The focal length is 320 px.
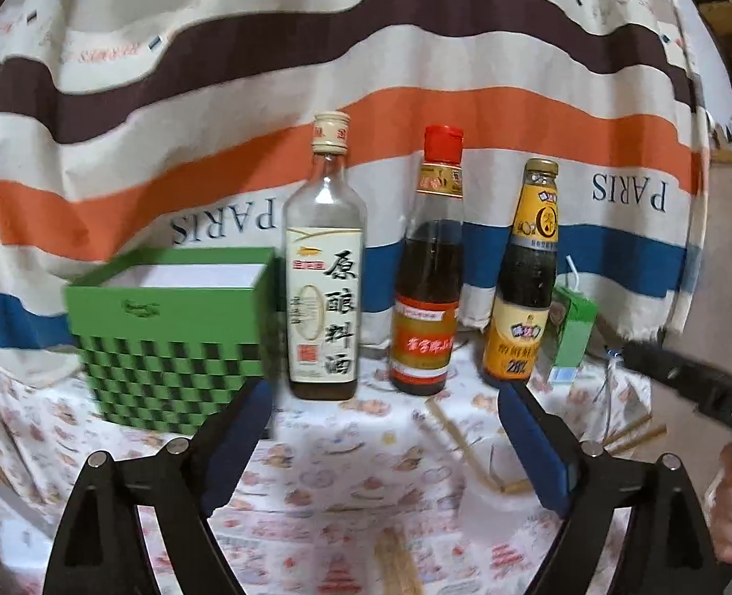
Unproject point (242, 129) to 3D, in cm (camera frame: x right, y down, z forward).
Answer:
(-11.6, -15.4, 24.9)

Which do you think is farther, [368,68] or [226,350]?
[368,68]

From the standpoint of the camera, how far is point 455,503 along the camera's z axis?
12.55 inches

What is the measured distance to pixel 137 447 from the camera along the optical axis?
241 millimetres

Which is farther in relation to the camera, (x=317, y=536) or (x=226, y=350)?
(x=317, y=536)

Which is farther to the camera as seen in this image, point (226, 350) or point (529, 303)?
point (529, 303)

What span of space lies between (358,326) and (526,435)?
201 millimetres

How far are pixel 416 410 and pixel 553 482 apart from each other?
23.0 cm

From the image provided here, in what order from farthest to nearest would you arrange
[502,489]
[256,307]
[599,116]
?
[599,116] → [502,489] → [256,307]

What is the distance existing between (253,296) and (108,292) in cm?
11.5

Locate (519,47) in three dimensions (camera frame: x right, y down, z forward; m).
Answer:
(0.144, -0.241, 0.209)

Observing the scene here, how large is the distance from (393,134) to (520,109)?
0.128 metres

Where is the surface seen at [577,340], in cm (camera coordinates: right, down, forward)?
(23.9, 5.0, 30.3)

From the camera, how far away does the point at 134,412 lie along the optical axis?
0.207m

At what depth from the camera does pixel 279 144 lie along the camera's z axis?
291 mm

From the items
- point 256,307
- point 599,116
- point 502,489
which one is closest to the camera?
point 256,307

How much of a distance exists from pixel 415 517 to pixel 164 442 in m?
0.283

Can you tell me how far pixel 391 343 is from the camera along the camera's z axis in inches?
12.33

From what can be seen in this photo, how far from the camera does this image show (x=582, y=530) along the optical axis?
0.040 m

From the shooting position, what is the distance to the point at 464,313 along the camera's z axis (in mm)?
330

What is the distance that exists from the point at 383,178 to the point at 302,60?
153mm

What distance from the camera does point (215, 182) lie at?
276 mm

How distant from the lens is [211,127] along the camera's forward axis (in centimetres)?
22.4
